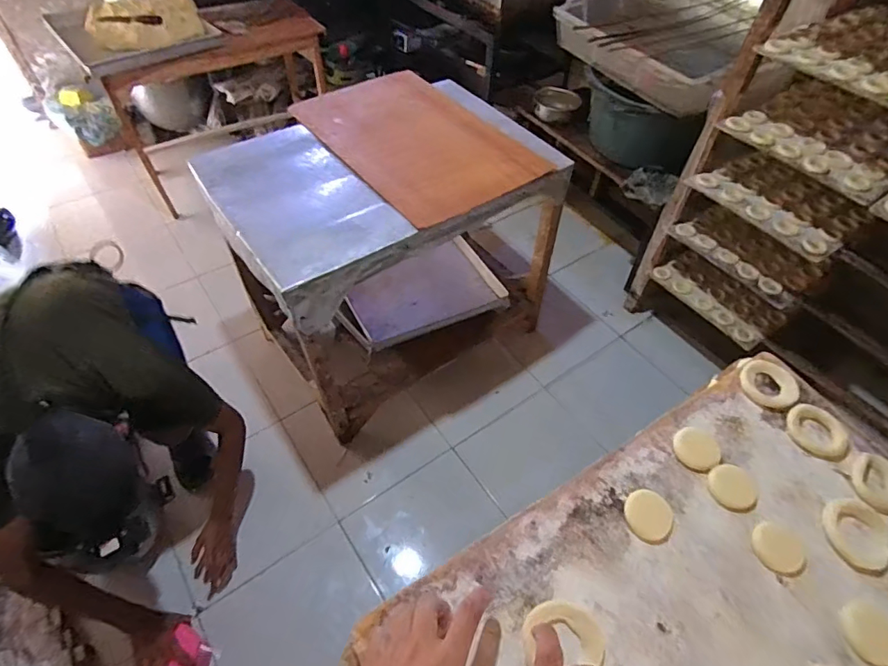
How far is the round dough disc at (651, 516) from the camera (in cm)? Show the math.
Endpoints: (649, 489), (649, 544)
Actual size ≈ 5.8 cm
Size in the image = 544 − 489 = 55 px
Focal length ≈ 500 px
Depth = focal length × actual size / size in the image = 500 × 5.8 / 55 = 52.7 cm
